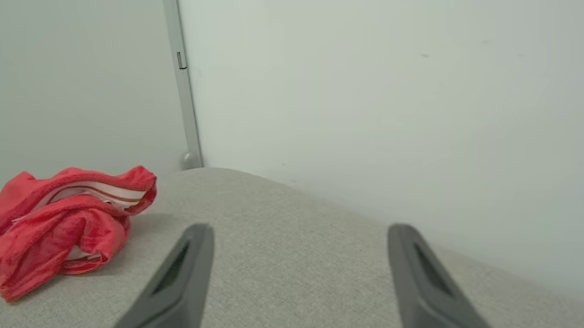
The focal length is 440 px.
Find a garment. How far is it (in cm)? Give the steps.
Pixel: (51, 231)
Endpoints: (50, 178), (87, 270)
Apparent size = √((87 - 50)² + (270 - 178)²) = 99 px
True size ≈ 9.4 cm
Distance = focal length × true size / apparent size = 440 × 9.4 / 99 = 41.8 cm
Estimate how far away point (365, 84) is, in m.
0.638
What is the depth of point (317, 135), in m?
0.740
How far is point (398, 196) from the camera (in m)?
0.664
